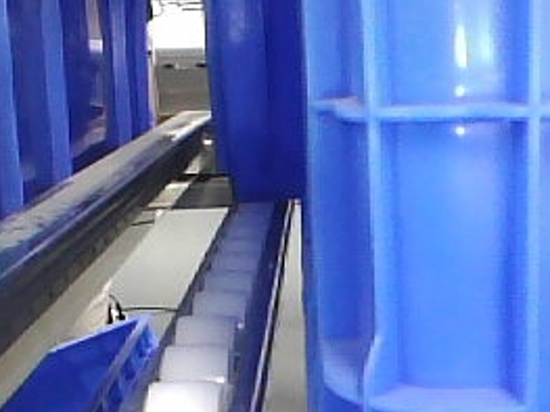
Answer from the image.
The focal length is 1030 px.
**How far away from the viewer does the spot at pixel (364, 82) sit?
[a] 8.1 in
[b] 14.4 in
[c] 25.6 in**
a

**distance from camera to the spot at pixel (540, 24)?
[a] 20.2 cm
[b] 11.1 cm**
a

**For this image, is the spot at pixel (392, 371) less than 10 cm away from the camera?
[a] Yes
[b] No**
b

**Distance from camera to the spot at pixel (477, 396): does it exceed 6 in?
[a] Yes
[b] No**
a

